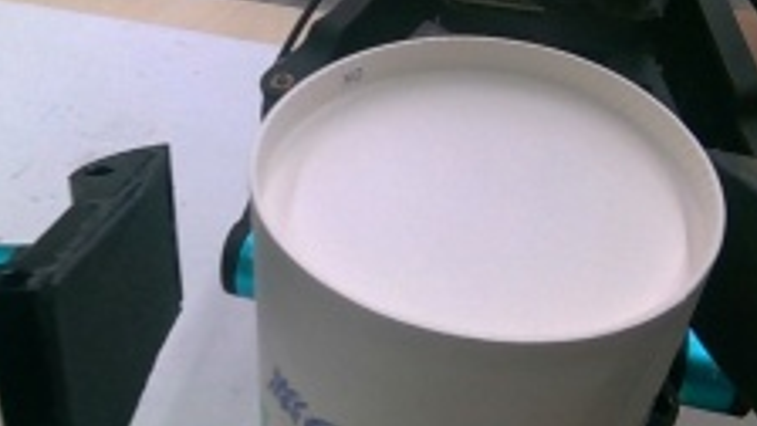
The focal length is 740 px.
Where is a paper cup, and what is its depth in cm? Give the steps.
Pixel: (488, 204)
Edges: (258, 314), (687, 314)
Apparent size = 687 - 258 = 429 px
True size ≈ 4.7 cm
Distance = focal length · true size / apparent size = 740 · 4.7 / 429 = 8.1 cm
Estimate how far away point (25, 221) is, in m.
0.30
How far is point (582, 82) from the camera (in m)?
0.10
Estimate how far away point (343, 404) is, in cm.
8.1
